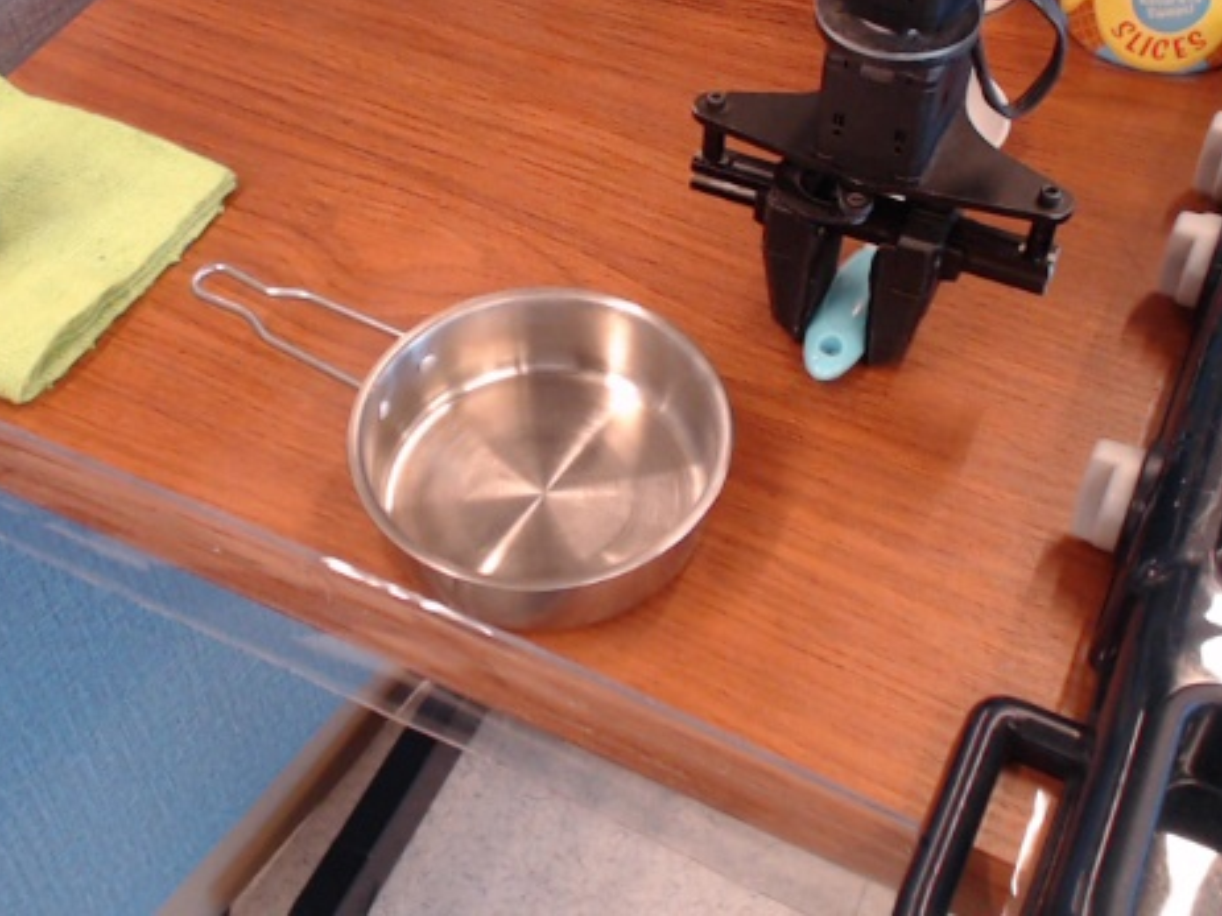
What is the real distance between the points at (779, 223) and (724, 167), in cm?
2.3
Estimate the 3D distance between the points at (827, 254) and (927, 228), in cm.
5.1
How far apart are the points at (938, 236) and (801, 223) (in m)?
0.036
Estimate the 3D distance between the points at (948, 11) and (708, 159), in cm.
9.1
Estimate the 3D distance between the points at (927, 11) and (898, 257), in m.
0.076
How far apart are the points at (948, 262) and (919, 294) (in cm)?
1.2
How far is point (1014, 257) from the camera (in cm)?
41.5
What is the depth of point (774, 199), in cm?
42.7
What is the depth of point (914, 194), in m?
0.407
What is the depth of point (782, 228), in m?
0.431
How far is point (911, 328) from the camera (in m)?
0.435
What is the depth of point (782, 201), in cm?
42.6
